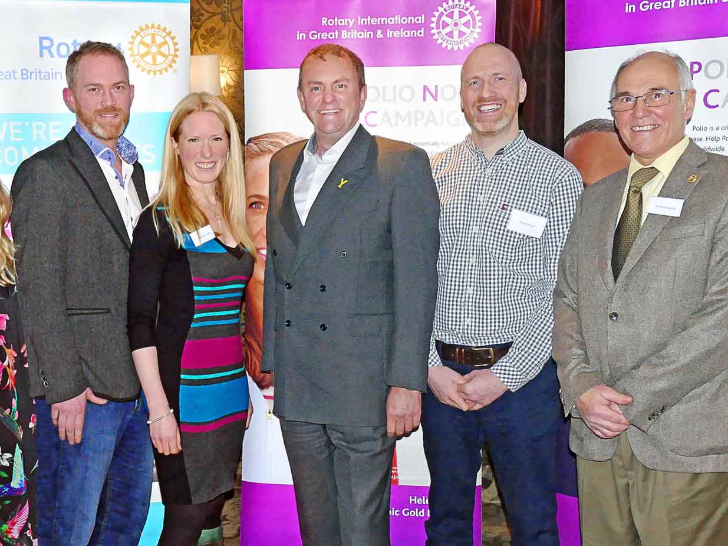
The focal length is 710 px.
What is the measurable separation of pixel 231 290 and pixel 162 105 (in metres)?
1.15

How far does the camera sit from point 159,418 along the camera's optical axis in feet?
7.60

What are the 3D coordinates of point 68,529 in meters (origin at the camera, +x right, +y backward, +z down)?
(-1.04, -2.44, 0.90)

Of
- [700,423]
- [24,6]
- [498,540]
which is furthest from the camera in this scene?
[498,540]

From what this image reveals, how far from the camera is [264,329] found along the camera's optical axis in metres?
2.58

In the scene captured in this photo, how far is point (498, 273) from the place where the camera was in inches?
98.1

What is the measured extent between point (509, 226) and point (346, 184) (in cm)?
59

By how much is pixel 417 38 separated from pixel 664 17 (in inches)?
38.9

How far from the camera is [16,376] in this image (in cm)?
232

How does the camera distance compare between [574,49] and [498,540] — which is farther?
[498,540]

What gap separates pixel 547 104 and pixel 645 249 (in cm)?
216

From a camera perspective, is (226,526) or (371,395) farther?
(226,526)

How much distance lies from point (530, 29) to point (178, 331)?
2.86m

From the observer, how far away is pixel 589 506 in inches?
93.0

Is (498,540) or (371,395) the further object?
(498,540)

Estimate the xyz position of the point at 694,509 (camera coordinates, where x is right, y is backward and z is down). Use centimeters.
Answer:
(98, -216, 70)

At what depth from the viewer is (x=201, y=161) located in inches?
95.3

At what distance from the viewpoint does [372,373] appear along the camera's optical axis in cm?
235

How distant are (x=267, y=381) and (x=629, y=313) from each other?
1738 millimetres

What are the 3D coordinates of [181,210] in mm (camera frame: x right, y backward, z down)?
(-615, -2354, -211)

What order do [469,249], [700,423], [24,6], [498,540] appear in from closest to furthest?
[700,423] < [469,249] < [24,6] < [498,540]

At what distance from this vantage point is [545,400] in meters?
2.52

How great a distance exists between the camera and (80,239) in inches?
95.6
